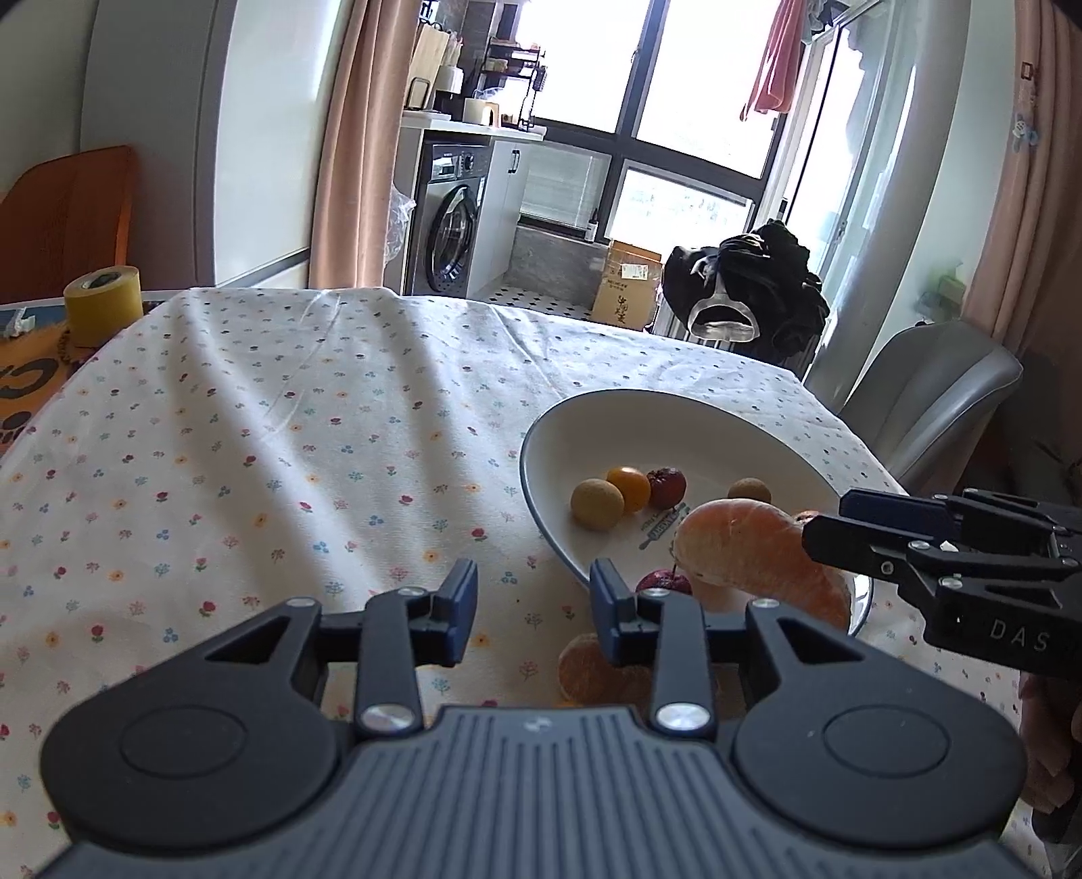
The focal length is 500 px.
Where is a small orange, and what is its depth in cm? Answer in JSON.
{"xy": [633, 483], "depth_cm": 27.1}
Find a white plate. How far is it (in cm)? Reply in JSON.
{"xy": [587, 435], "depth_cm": 29.8}
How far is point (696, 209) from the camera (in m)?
2.51
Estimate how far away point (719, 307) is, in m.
1.18
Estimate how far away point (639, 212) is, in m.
2.61
